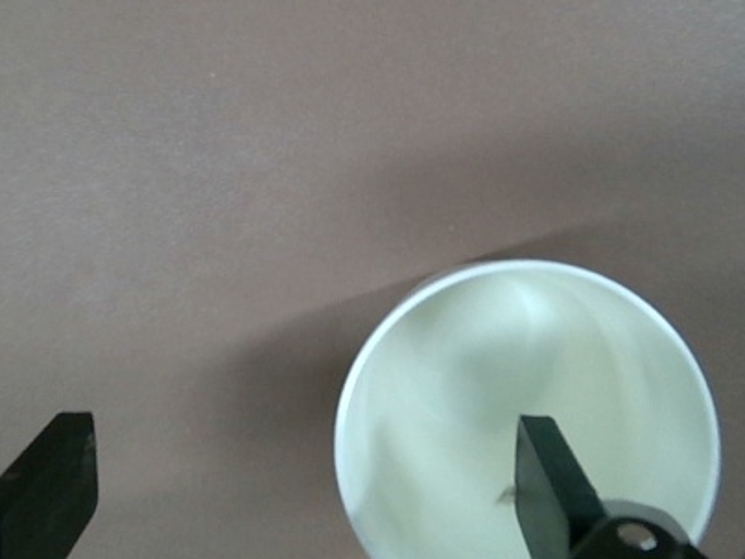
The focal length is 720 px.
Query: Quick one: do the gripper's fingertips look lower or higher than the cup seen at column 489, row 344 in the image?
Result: Lower.
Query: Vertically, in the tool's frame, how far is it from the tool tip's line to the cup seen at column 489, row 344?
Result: 0.8 cm up.
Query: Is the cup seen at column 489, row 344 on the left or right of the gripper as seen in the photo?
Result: Right.
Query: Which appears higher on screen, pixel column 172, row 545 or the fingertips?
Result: The fingertips.
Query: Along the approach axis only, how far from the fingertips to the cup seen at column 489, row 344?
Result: 5.8 cm.
